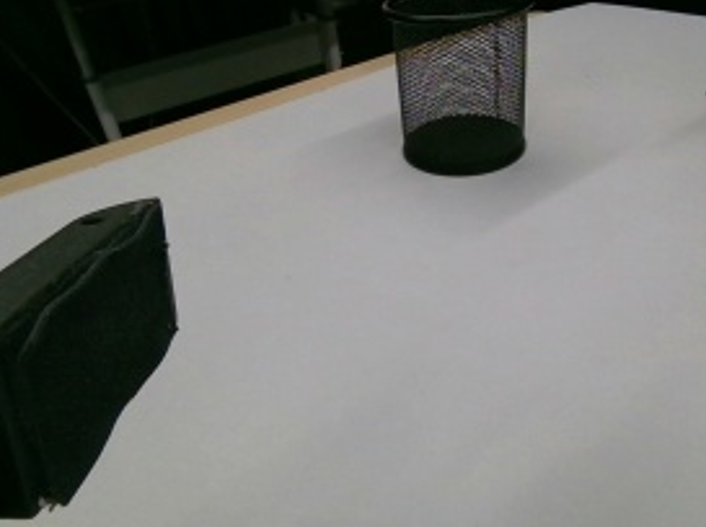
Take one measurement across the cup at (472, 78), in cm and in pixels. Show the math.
Real span ~ 7.5 cm
Edges: (399, 78), (523, 78)
Span in pixels = 523 - 399 = 124 px
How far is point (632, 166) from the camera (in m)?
0.347
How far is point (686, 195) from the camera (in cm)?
31.4
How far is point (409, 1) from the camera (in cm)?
35.1
